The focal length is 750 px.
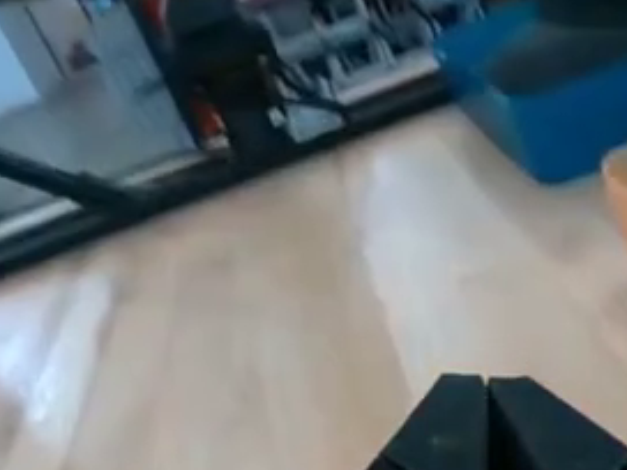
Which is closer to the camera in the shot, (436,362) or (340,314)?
(436,362)

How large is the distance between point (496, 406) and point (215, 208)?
0.62 meters

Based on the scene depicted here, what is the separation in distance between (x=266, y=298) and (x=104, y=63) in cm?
252.3

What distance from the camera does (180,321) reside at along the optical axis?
0.52m

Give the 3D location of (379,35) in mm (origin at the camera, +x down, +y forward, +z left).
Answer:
(-618, 2337, -212)

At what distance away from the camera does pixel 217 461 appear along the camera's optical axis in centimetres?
37.0

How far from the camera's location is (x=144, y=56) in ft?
9.15

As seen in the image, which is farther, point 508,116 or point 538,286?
point 508,116

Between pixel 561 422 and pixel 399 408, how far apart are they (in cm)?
27.6

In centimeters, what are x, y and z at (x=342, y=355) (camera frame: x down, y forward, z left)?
(6.6, 40.8, -1.7)

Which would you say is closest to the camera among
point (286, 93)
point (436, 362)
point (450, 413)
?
point (450, 413)

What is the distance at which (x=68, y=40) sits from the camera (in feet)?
15.35

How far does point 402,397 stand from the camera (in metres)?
0.36

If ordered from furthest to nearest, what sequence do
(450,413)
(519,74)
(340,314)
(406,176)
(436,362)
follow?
(406,176) → (519,74) → (340,314) → (436,362) → (450,413)

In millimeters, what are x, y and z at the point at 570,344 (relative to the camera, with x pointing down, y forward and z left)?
(52, 341, -122)

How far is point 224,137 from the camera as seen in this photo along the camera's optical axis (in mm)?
774

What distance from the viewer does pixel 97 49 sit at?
281.1 cm

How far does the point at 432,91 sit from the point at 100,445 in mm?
444

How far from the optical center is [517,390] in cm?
9.3

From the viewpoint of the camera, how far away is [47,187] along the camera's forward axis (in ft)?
2.33

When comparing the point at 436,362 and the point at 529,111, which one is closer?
the point at 436,362

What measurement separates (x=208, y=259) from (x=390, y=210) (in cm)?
15.0

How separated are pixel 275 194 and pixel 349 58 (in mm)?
1755
